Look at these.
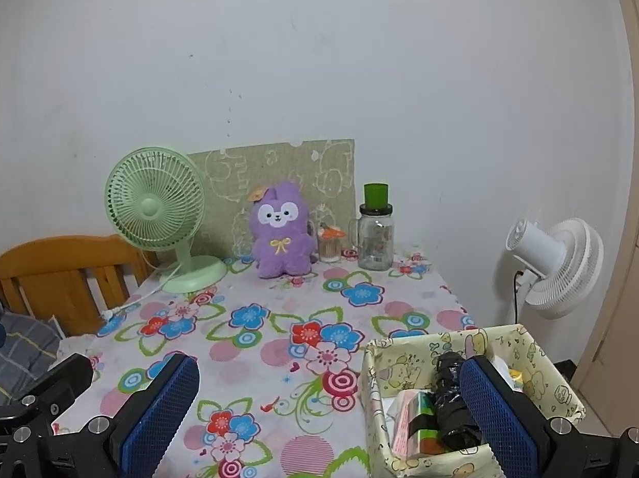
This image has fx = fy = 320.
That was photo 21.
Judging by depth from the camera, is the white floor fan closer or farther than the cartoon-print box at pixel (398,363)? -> farther
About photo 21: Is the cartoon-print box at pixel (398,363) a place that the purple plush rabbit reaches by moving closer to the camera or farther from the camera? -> closer
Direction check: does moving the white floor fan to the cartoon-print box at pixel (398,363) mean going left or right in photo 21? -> left
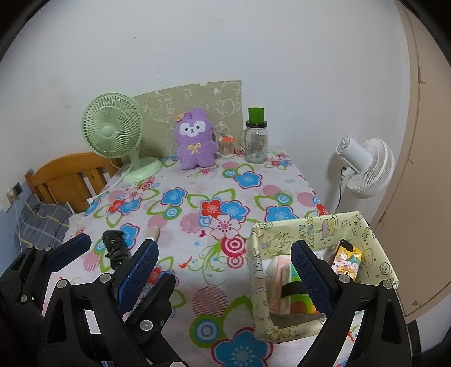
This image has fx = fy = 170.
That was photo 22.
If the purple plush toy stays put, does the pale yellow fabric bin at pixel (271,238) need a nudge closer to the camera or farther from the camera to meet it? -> farther
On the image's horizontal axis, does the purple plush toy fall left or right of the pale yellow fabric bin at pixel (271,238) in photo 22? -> left
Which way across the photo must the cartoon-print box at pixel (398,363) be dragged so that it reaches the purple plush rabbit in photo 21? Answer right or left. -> left
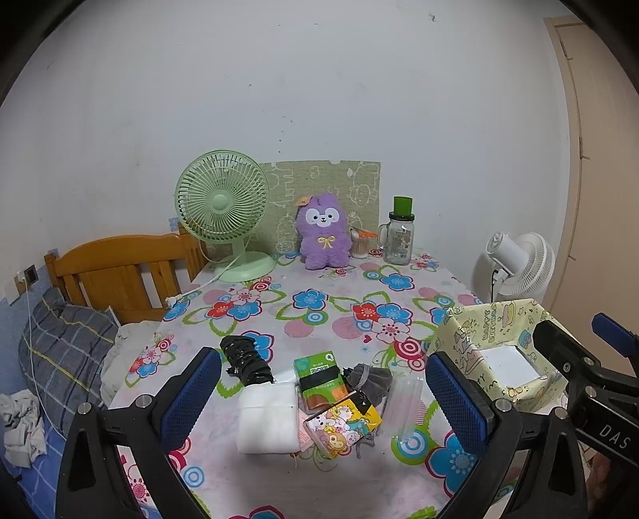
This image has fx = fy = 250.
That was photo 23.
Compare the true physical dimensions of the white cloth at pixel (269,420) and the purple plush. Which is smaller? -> white cloth
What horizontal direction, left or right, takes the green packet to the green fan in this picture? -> left
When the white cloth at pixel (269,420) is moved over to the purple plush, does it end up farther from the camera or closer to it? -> farther
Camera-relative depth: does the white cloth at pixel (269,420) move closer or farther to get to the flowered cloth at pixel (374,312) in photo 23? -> farther
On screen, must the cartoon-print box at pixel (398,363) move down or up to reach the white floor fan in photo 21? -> up
